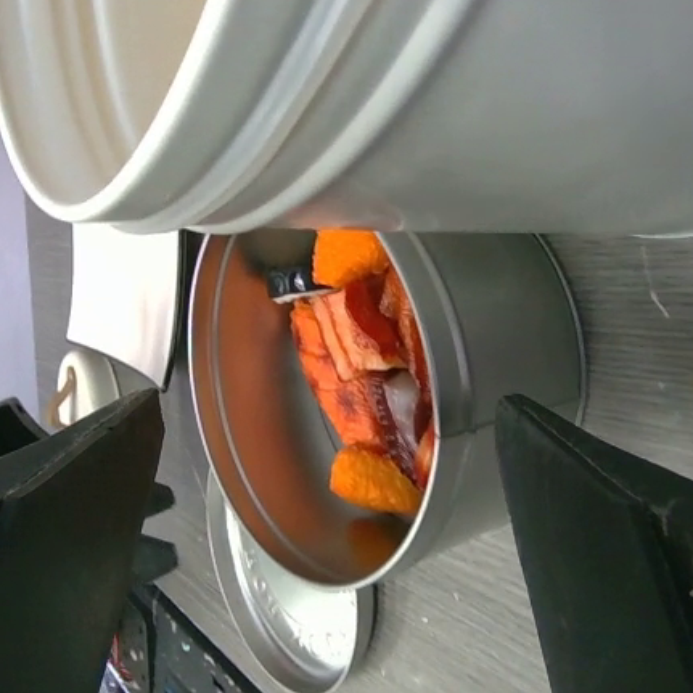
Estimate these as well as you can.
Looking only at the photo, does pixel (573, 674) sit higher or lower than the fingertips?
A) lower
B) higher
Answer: A
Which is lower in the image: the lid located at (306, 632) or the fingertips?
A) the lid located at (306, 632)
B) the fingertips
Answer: A
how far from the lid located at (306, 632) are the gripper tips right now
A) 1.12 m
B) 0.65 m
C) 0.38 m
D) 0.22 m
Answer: D
